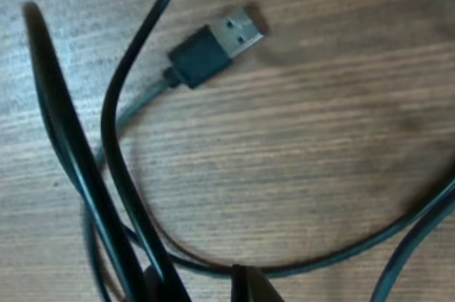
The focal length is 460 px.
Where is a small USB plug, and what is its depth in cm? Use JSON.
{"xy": [205, 53], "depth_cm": 15.4}
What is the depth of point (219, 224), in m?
0.17
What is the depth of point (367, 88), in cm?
14.2
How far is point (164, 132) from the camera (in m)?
0.17
